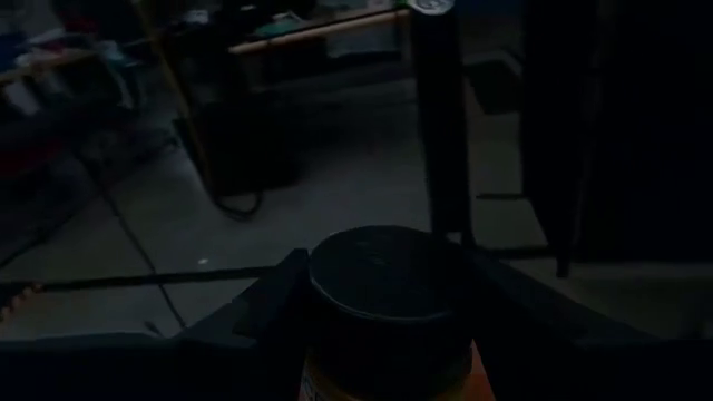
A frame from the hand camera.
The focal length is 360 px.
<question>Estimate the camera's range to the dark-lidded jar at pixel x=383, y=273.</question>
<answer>0.09 meters</answer>
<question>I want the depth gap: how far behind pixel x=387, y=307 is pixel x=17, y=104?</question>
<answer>2.60 meters</answer>
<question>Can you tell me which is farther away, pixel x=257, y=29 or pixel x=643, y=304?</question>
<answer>pixel x=257, y=29</answer>
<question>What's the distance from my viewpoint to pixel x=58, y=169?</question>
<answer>3.01 meters</answer>
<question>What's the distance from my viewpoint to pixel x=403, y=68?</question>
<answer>2.39 meters</answer>
